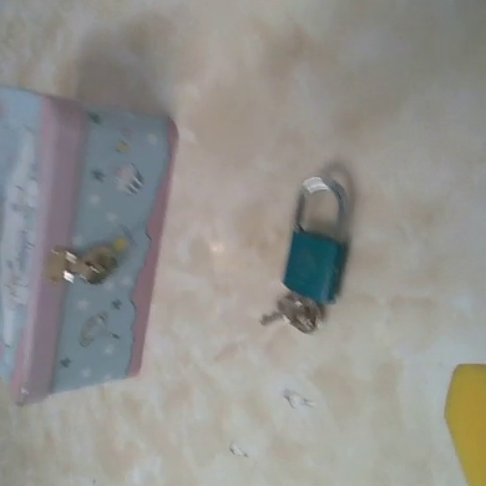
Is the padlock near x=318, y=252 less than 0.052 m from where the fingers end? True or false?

False

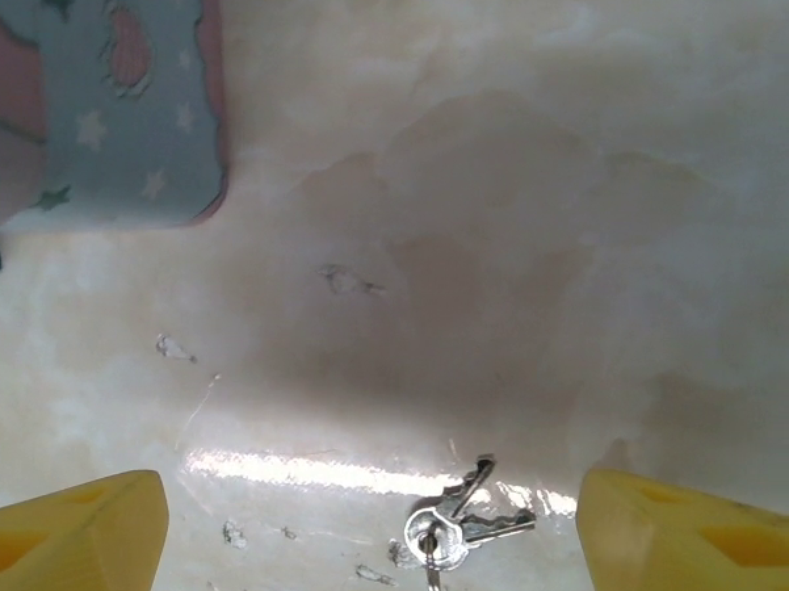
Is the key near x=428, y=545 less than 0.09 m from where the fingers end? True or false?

True

